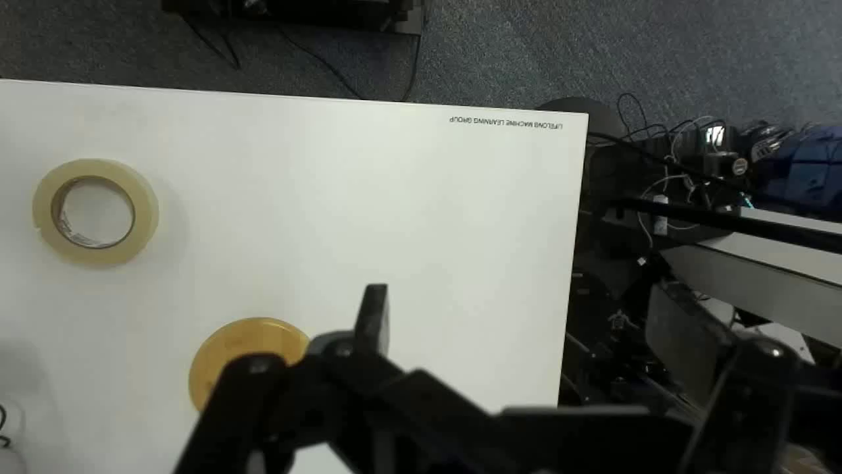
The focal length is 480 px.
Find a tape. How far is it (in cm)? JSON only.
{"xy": [80, 249], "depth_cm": 52.8}
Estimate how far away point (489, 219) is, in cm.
65.3
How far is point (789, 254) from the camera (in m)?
0.97
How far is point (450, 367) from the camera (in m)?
0.69
